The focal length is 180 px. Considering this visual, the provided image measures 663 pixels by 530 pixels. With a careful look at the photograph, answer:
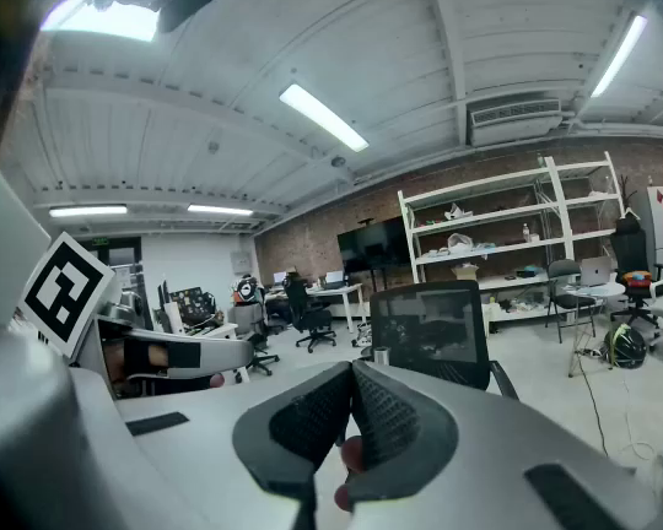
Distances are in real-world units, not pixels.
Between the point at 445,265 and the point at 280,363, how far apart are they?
2.97 metres

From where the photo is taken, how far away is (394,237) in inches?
112.92

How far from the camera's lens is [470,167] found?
7.985 feet

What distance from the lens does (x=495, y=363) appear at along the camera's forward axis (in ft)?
1.65

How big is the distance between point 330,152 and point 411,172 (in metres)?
1.52

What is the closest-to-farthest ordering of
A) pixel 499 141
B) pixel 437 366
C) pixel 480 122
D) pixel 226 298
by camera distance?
1. pixel 437 366
2. pixel 480 122
3. pixel 499 141
4. pixel 226 298

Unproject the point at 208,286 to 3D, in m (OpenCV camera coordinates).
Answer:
(-3.515, 0.584, 4.824)

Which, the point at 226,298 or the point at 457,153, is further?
the point at 226,298

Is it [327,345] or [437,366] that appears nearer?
[437,366]

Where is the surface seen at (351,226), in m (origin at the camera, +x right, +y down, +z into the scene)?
(0.420, -0.819, 3.862)

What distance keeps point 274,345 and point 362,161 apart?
3.85 metres

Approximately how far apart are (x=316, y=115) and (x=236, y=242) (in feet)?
16.59

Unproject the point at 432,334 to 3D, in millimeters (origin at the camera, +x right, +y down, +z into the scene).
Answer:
(432, 299, 699)

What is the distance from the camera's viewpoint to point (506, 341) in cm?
151.6

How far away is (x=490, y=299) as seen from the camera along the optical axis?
1977 mm

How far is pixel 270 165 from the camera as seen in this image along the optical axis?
9.817 feet

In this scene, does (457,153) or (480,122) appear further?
(457,153)

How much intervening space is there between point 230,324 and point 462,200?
367.8 centimetres

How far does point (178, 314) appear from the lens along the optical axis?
1.43 m

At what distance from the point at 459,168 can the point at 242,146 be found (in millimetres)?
3473

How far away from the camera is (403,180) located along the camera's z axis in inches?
125.12

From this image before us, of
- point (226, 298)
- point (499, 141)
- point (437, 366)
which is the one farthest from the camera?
point (226, 298)

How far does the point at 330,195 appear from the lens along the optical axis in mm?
4089
